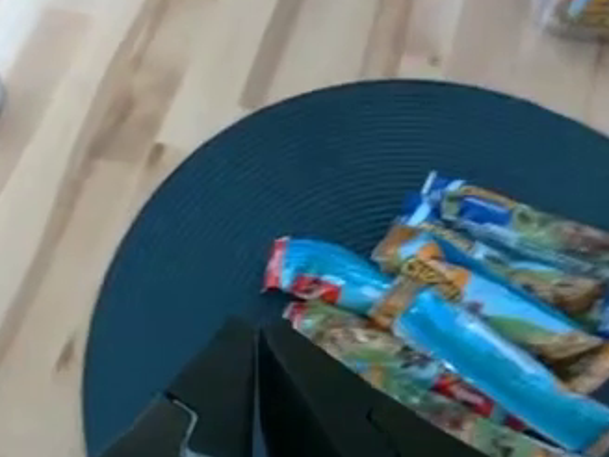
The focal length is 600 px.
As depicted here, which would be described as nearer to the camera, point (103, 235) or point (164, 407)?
point (164, 407)

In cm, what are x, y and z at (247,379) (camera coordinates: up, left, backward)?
(-2.0, 0.8, -7.9)

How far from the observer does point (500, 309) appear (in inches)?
12.98

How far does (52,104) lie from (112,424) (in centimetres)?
23.1

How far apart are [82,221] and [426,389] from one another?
0.228 meters

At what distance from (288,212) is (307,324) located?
3.10 inches

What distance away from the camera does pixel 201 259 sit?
364 mm

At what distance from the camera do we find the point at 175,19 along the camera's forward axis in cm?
44.9

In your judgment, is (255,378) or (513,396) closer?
(255,378)

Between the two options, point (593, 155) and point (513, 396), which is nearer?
point (513, 396)

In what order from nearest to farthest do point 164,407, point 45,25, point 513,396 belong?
point 164,407 → point 513,396 → point 45,25

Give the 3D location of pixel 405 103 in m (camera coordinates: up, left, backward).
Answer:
(0.084, -0.065, -0.421)

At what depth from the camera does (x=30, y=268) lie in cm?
35.8

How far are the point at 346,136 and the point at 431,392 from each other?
0.172 meters

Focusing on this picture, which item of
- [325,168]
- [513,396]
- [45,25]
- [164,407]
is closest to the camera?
[164,407]

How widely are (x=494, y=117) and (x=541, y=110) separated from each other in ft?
0.100

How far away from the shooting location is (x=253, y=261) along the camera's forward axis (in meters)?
0.366

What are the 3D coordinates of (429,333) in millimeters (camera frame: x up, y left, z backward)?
(-53, -61, -318)

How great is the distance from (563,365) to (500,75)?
204mm

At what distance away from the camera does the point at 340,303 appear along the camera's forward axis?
340 mm

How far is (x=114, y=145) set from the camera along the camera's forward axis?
0.399 metres

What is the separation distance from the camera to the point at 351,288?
33.9 cm

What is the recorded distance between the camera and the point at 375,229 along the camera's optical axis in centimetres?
38.1
